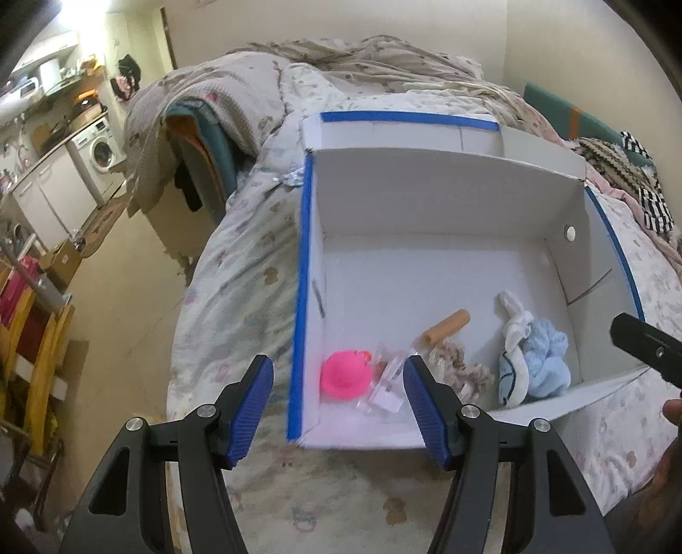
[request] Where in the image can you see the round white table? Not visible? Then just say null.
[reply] null
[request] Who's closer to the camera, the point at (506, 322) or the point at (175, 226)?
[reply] The point at (506, 322).
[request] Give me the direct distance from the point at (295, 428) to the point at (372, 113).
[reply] 46.0 centimetres.
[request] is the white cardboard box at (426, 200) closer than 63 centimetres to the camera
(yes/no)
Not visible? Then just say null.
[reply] Yes.
